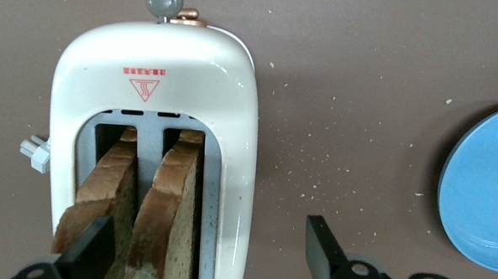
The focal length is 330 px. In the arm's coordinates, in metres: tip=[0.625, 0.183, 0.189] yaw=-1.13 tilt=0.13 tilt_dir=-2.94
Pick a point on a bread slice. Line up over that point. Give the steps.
Bread slice: at (159, 269)
Where the gripper would land: (216, 189)
Gap right in the image ≈ -0.021 m
Gap up in the image ≈ -0.005 m
Image right, in the arm's axes = (cos(yaw), sin(yaw)) = (cos(-1.13), sin(-1.13)) = (0.427, -0.904)
Image up, in the arm's axes = (-sin(yaw), cos(yaw)) = (0.904, 0.427)
Move = gap right * image right + gap up * image up = -0.021 * (0.427, -0.904) + (-0.005) * (0.904, 0.427) = (-0.013, 0.017) m
Goal = tip + move = (0.625, 0.183) + (-0.013, 0.017) = (0.612, 0.200) m
Distance to move = sqrt((-0.013)^2 + 0.017^2) = 0.021 m
Already lined up (within 0.02 m)? 0.021 >= 0.02, so no
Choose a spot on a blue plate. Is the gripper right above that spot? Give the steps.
Blue plate: at (469, 179)
Where the gripper would land: (216, 189)
Gap right in the image ≈ 0.265 m
Gap up in the image ≈ -0.073 m (measured in the arm's xy plane; from this camera angle, the point appears above the landing spot)
Image right, in the arm's axes = (cos(yaw), sin(yaw)) = (cos(-1.13), sin(-1.13)) = (0.427, -0.904)
Image up, in the arm's axes = (-sin(yaw), cos(yaw)) = (0.904, 0.427)
Move = gap right * image right + gap up * image up = 0.265 * (0.427, -0.904) + (-0.073) * (0.904, 0.427) = (0.047, -0.271) m
Goal = tip + move = (0.625, 0.183) + (0.047, -0.271) = (0.672, -0.088) m
Distance to move = sqrt(0.047^2 + (-0.271)^2) = 0.275 m
Lined up (within 0.02 m)? 0.275 >= 0.02, so no
